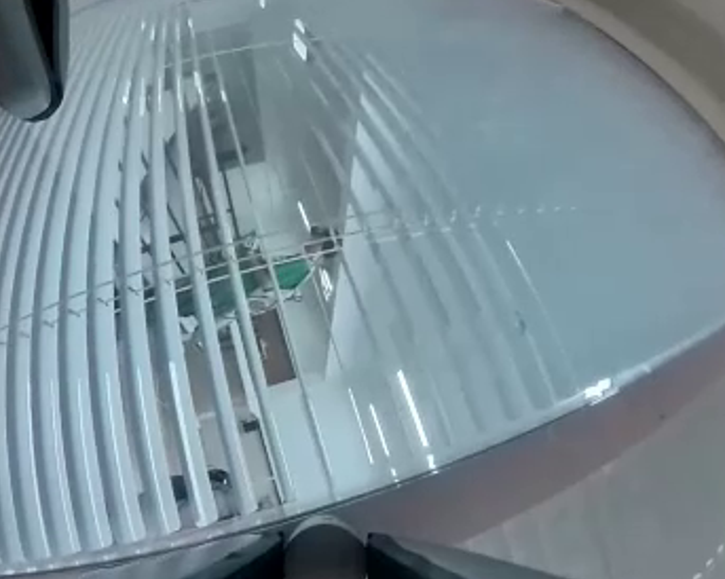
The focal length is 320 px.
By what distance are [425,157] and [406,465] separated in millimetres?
217

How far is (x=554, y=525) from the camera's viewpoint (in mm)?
114

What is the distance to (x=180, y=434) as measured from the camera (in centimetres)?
12.1

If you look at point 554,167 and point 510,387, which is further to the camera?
point 554,167

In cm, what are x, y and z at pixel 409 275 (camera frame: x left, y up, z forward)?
(-2.7, 0.8, 18.9)

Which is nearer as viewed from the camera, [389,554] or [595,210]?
[389,554]

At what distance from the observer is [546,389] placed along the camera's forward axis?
157 millimetres

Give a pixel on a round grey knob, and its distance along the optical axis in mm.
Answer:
[324,561], 90 mm

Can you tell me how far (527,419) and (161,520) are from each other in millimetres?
182

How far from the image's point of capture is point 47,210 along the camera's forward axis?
18.5 centimetres

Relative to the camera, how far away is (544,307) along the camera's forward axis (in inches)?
7.36

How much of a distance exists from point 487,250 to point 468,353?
74 millimetres

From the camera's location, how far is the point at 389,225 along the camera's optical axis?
0.692ft

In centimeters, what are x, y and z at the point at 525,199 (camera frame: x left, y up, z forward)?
(-12.2, 7.1, 23.9)

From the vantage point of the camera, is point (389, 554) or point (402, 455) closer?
point (389, 554)

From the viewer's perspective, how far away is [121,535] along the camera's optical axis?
0.286 ft

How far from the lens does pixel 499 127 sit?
0.950ft

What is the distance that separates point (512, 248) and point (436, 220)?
0.172 feet
